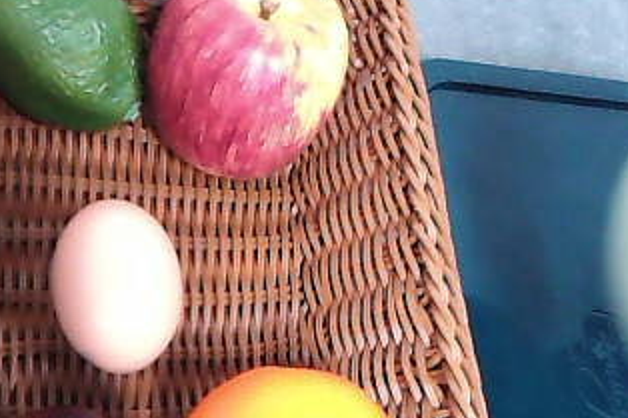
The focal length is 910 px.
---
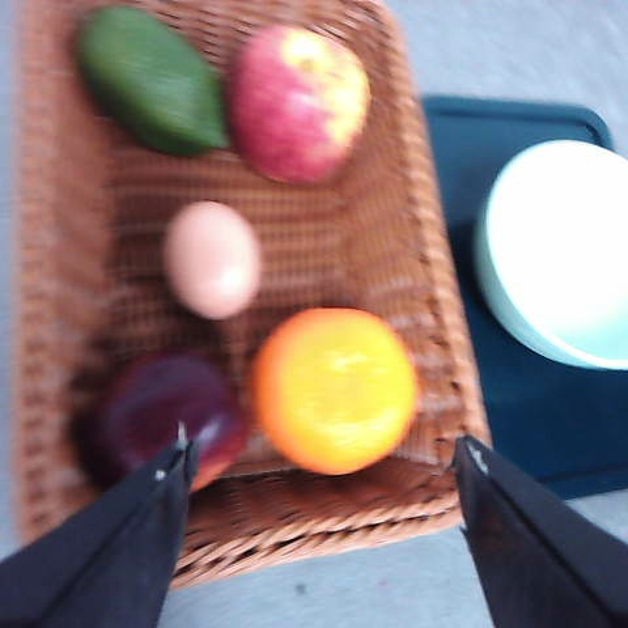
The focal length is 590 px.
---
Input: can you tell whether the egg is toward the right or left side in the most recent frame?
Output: Left
